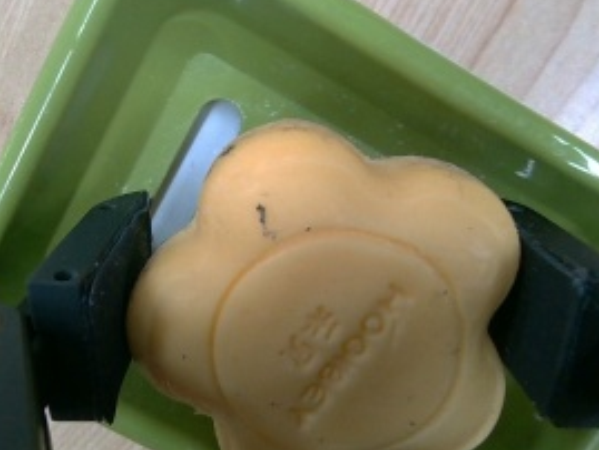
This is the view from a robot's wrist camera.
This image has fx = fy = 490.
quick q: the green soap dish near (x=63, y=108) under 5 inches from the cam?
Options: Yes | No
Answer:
Yes
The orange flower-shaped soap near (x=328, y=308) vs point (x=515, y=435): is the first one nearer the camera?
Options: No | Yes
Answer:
Yes
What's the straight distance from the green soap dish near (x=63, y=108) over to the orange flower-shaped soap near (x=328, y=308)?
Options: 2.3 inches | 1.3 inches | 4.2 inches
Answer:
2.3 inches
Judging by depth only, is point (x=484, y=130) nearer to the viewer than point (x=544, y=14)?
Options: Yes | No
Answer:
Yes
